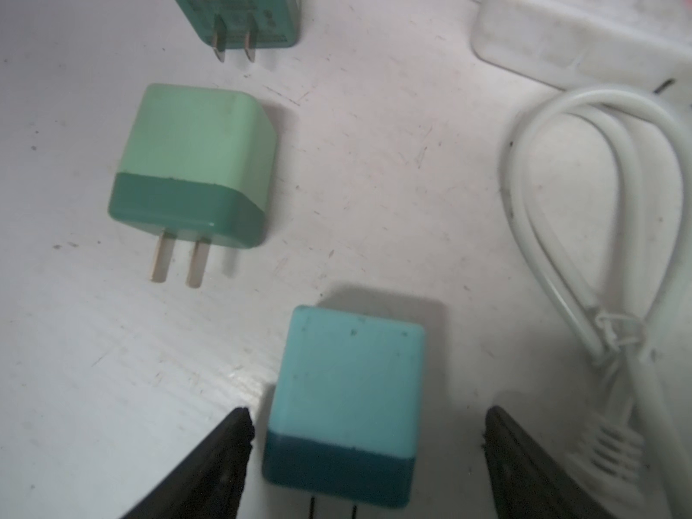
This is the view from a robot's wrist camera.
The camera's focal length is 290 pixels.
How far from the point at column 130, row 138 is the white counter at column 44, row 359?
around 3.4 inches
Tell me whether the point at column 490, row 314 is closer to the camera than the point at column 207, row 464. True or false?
false
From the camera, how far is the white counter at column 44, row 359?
around 4.7 inches
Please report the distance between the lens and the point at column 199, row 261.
around 4.5 inches
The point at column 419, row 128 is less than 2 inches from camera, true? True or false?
false
